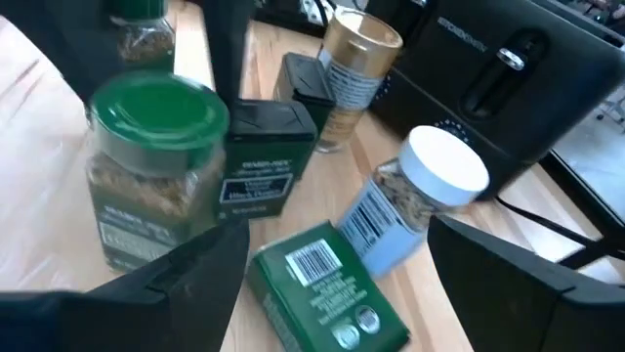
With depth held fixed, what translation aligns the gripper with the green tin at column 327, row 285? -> Translate 2 mm to the left and 59 mm down.
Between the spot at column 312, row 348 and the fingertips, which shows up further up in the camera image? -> In the camera image, the fingertips appear further up.
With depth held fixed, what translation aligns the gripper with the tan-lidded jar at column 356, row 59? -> Translate 23 mm to the right and 53 mm up.
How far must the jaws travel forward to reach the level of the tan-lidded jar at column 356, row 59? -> 151 mm more.
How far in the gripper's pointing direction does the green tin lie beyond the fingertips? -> That'd be 43 mm.
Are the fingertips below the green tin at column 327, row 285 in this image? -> No.
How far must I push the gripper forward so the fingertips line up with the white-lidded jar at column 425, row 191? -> Around 43 mm forward.
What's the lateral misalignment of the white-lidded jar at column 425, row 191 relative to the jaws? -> That's 44 mm to the right.
